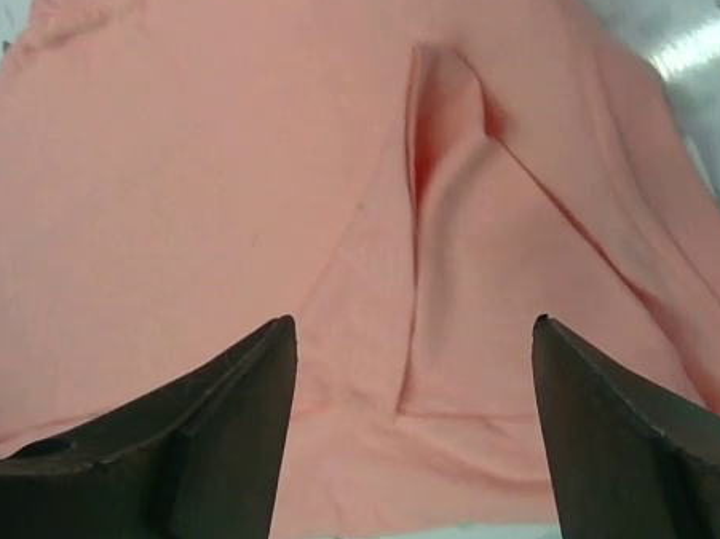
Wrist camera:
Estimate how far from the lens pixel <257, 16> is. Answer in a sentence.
In this image, the depth of pixel <257, 16> is roughly 0.294 m.
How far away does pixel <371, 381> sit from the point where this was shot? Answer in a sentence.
The estimated depth of pixel <371, 381> from the camera is 0.321 m.
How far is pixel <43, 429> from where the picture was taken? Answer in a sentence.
The estimated depth of pixel <43, 429> from the camera is 0.523 m.
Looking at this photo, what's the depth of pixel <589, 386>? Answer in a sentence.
From the viewpoint of this photo, pixel <589, 386> is 0.098 m away.
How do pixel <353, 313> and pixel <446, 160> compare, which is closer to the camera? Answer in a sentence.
Checking pixel <353, 313> against pixel <446, 160>, the one with less depth is pixel <446, 160>.
